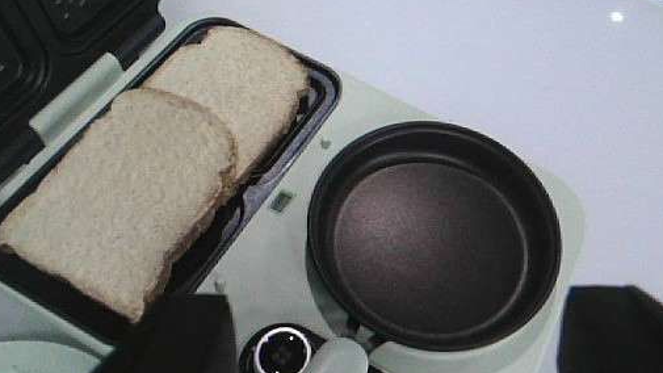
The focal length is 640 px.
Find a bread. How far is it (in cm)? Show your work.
Pixel: (106, 222)
Endpoints: (64, 279), (191, 102)
Size in the image = √((191 − 64)² + (279 − 102)²) = 218 px
Actual size ≈ 13.0 cm
Depth = focal length × actual size ÷ size in the image = 640 × 13.0 ÷ 218 = 38.2 cm
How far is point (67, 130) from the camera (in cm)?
44.5
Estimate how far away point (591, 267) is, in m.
0.497
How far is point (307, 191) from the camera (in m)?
0.437
